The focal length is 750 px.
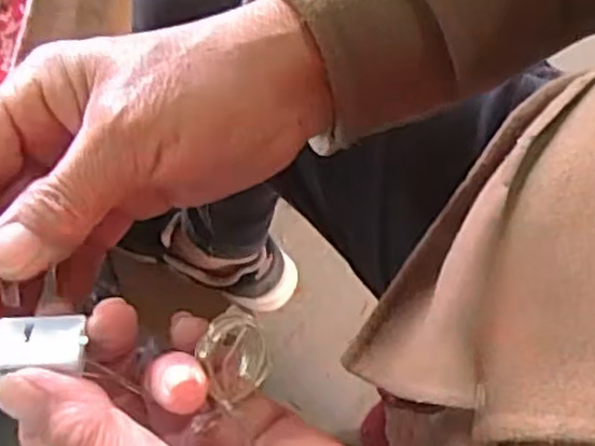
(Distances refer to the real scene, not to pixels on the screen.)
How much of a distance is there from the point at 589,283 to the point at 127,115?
14.9 cm

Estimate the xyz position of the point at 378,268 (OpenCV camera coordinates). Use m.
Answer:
(0.053, 0.030, 0.493)

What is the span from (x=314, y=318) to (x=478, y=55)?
0.742 m

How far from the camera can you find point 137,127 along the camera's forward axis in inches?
8.91

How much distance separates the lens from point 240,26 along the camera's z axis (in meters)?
0.244

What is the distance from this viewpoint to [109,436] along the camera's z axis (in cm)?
20.7

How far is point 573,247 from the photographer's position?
23.3cm

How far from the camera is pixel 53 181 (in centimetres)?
23.0

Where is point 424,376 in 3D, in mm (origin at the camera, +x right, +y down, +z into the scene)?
(63, 77, 376)

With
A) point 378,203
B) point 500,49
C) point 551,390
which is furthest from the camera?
point 378,203

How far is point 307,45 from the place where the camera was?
0.247m

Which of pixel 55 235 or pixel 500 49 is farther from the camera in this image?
pixel 500 49

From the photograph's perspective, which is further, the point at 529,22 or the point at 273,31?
the point at 529,22

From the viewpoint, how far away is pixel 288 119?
0.837 feet

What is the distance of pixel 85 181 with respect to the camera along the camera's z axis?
9.01 inches

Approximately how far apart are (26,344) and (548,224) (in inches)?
6.50

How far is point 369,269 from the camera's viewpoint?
49.9cm

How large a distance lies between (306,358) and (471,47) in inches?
29.65

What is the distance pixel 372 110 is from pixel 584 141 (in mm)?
80

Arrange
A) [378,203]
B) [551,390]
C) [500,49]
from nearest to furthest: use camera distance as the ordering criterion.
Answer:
[551,390] → [500,49] → [378,203]

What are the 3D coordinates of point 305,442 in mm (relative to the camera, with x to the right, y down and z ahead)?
(3, 70, 240)

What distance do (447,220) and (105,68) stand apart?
23.9 cm

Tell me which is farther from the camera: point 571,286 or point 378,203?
point 378,203
